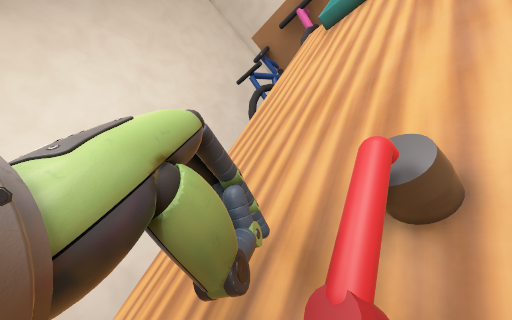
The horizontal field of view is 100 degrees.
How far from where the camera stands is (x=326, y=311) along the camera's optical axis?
7.0 centimetres

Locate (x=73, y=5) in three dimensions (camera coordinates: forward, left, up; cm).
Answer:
(242.3, 204.9, 173.5)

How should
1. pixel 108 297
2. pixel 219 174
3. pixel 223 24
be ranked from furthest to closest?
pixel 223 24
pixel 108 297
pixel 219 174

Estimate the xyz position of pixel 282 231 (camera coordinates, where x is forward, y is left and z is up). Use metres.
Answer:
(0.205, -0.025, -0.068)

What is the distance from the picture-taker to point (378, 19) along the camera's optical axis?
42.2 cm

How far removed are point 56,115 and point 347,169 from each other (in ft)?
9.394

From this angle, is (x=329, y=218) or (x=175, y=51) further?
(x=175, y=51)

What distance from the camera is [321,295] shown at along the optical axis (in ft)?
0.243

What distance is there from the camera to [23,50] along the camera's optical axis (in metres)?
2.088

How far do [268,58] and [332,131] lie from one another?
1.790 meters

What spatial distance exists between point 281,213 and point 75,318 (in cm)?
272.7

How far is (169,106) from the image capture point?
285.7 centimetres

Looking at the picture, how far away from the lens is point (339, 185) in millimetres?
193

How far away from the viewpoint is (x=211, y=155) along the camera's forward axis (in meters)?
0.140

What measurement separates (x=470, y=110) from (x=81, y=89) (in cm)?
303.7

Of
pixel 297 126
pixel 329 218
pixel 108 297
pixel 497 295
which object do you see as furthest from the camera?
pixel 108 297

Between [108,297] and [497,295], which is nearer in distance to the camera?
[497,295]

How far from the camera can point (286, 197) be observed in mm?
237

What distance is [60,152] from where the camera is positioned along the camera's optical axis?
5.8 centimetres

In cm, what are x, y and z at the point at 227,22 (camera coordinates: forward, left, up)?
(381.0, 50.3, 242.7)

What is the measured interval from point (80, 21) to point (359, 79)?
3336 mm

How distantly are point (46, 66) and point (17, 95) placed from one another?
0.396 metres
